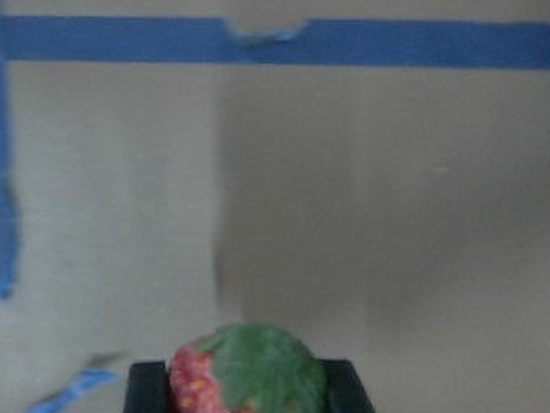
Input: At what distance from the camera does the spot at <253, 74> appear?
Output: About 0.160 metres.
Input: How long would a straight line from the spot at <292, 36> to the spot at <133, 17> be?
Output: Estimated: 0.034 metres.
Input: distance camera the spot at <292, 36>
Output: It's about 0.157 metres away.
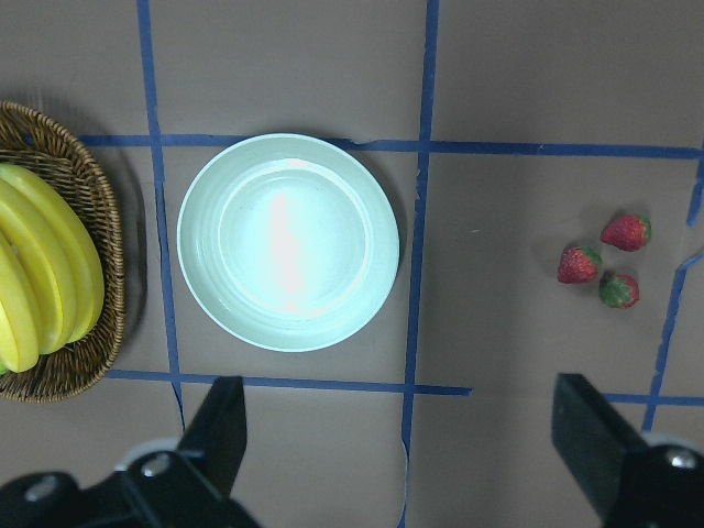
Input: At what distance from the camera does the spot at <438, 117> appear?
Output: About 0.437 metres.
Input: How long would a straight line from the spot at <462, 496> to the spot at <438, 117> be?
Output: Estimated: 0.391 metres.
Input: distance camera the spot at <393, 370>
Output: It's about 0.508 metres away.
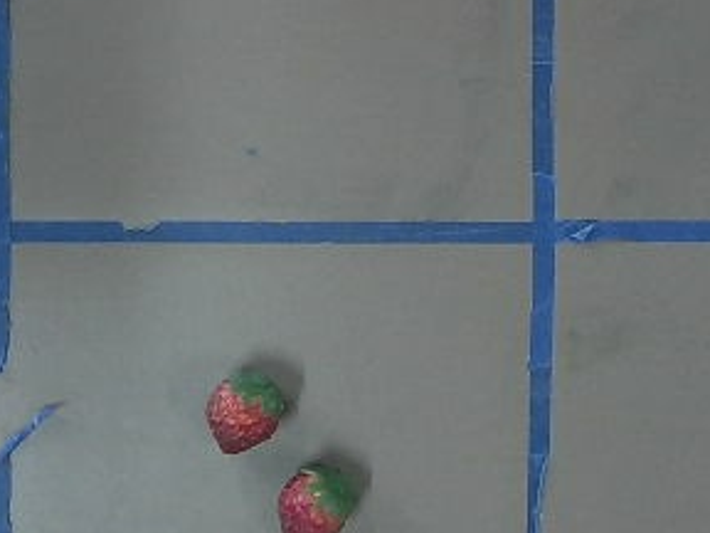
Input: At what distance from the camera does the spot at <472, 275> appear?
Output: About 0.514 metres.
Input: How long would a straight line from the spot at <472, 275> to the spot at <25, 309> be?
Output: Estimated: 0.199 metres.
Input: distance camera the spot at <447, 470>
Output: It's about 0.527 metres away.
